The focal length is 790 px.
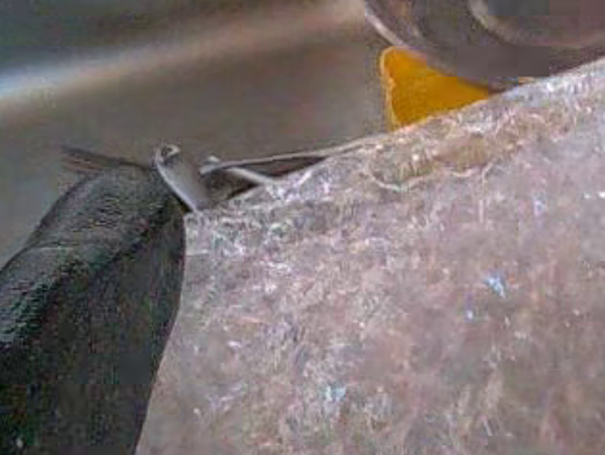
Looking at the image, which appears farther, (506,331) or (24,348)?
(506,331)

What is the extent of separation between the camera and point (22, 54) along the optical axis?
42.3 cm

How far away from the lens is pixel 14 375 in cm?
6.6

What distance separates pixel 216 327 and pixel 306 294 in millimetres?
14

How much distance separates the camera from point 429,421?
4.23 inches

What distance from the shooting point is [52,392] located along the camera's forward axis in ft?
0.228

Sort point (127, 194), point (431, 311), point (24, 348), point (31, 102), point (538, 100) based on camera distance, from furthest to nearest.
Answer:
1. point (31, 102)
2. point (538, 100)
3. point (431, 311)
4. point (127, 194)
5. point (24, 348)

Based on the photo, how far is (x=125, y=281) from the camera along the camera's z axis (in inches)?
3.33

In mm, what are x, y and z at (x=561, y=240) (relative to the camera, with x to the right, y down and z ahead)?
(44, 2, 128)

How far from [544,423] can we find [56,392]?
0.066m

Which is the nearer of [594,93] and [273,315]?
[273,315]

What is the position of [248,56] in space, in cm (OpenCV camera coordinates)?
(-3.3, -10.7, 48.4)

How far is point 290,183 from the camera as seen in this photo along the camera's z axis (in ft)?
0.392

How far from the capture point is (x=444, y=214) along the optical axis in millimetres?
128

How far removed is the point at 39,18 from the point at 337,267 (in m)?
0.353

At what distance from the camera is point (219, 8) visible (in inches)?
18.73

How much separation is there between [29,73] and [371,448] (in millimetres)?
376

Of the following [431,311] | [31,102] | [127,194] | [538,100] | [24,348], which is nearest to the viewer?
[24,348]

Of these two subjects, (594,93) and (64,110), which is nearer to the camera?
(594,93)

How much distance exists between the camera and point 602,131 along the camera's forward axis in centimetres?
13.9

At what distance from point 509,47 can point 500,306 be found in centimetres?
18.4

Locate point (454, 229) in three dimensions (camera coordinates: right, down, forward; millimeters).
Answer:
(25, 0, 127)
